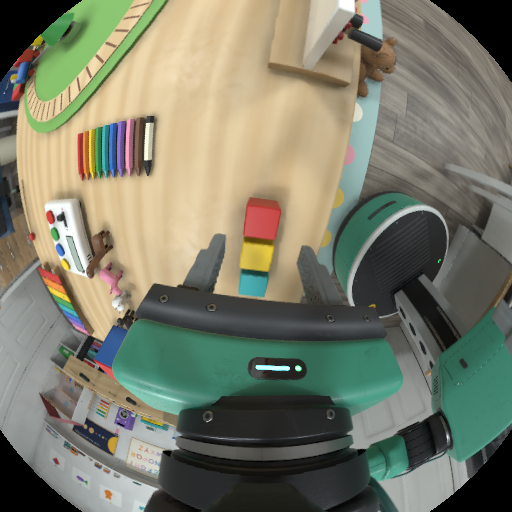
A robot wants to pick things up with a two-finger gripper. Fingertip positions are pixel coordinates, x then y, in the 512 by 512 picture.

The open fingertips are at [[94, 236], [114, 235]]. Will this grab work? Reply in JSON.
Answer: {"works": true}

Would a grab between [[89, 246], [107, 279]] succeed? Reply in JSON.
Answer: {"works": true}

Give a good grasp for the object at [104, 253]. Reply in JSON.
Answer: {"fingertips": [[87, 256], [103, 261]]}

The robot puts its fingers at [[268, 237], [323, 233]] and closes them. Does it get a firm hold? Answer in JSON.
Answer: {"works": false, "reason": "slips"}

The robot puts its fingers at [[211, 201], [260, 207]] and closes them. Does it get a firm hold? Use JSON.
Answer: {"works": false, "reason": "finger_hits_object"}

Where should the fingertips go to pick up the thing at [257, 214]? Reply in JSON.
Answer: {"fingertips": [[237, 211], [285, 218]]}

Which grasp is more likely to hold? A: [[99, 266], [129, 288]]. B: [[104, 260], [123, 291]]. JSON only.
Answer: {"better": "A", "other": "slips"}

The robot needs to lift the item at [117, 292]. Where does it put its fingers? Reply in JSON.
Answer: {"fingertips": [[99, 265], [130, 288]]}

